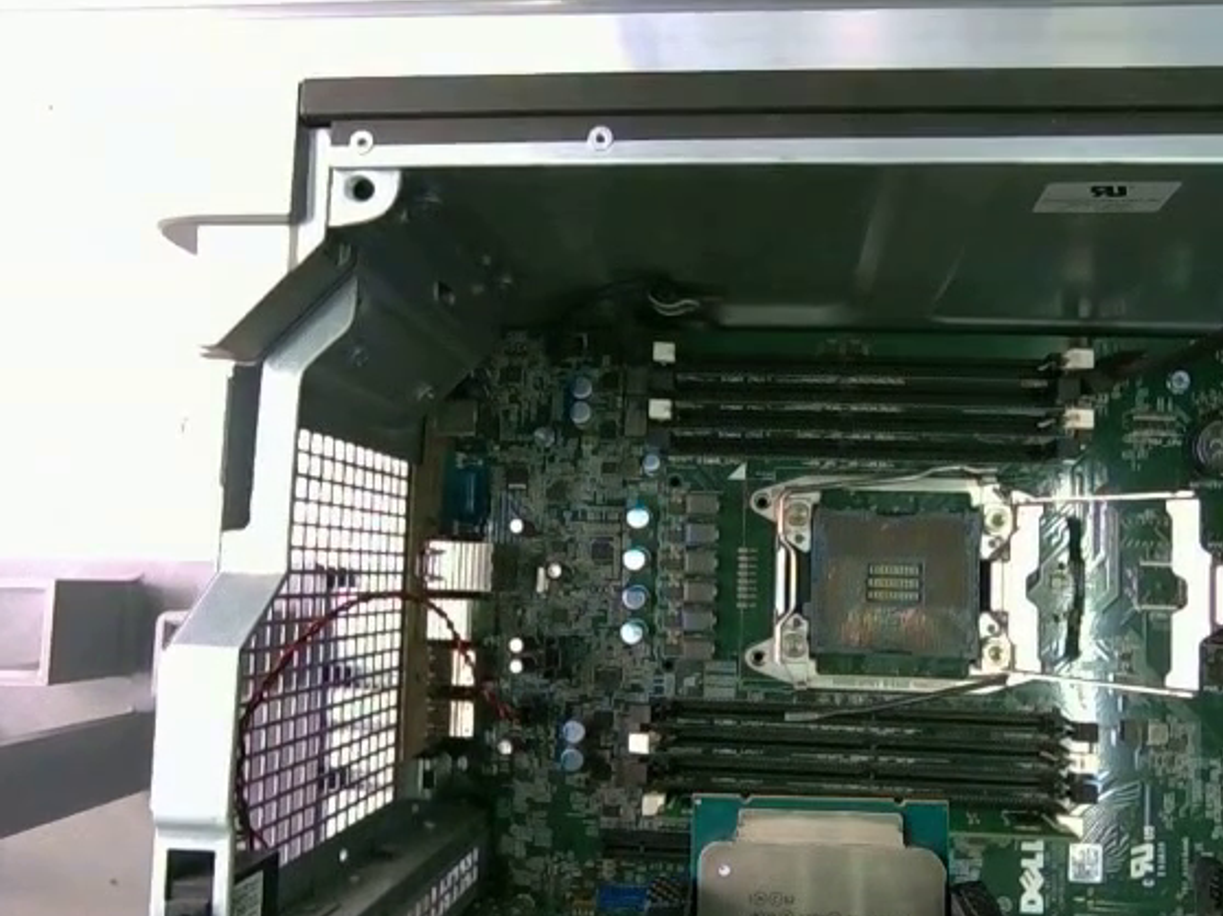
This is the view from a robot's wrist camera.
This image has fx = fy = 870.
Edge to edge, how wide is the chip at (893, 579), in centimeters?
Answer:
About 5.9 cm, judging by the image.
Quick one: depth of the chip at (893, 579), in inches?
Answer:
12.0 in from the camera.
